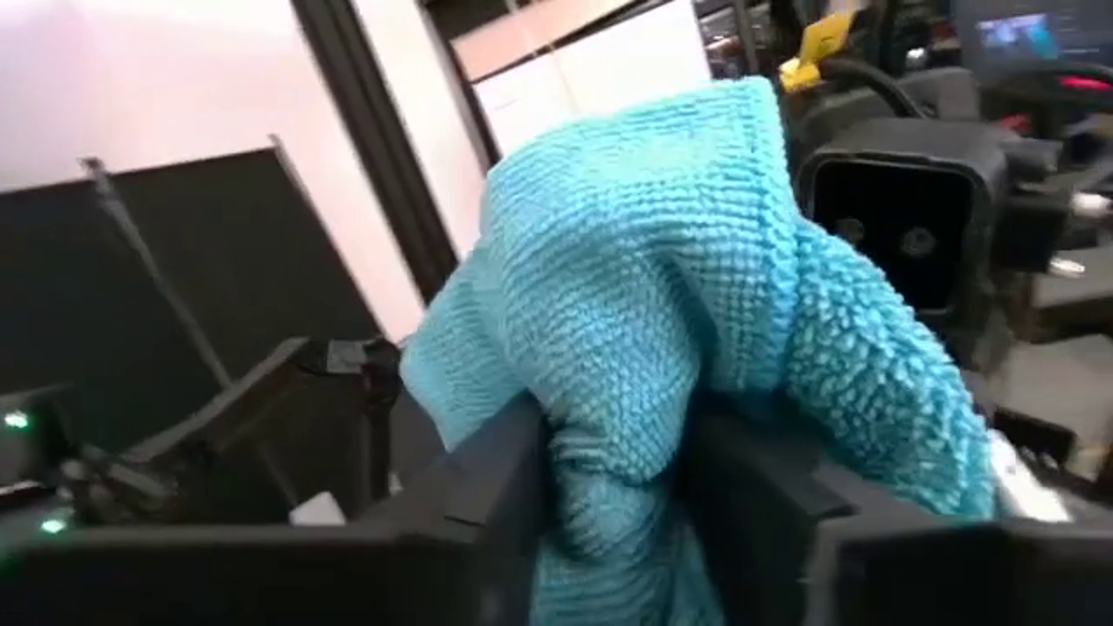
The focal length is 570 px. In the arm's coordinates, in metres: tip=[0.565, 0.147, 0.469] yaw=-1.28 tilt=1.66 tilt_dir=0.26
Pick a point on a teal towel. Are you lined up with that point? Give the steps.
Teal towel: pixel (651, 284)
Where the gripper would land, going straight down: (620, 410)
Error right in the picture ~ 0.011 m
Error up in the picture ~ -0.017 m (measured in the arm's xy plane; from this camera angle, the point appears above the landing spot)
Picture right, in the arm's axes = (cos(yaw), sin(yaw)) = (cos(-1.28), sin(-1.28)) = (0.287, -0.958)
Picture up, in the arm's axes = (-sin(yaw), cos(yaw)) = (0.958, 0.287)
Move = error right * picture right + error up * picture up = 0.011 * (0.287, -0.958) + (-0.017) * (0.958, 0.287) = (-0.013, -0.015) m
Target = tip + move = (0.565, 0.147) + (-0.013, -0.015) = (0.552, 0.132) m
Length of the move = sqrt((-0.013)**2 + (-0.015)**2) = 0.01985 m
Lined up (within 0.02 m)? 0.01985 < 0.02, so yes
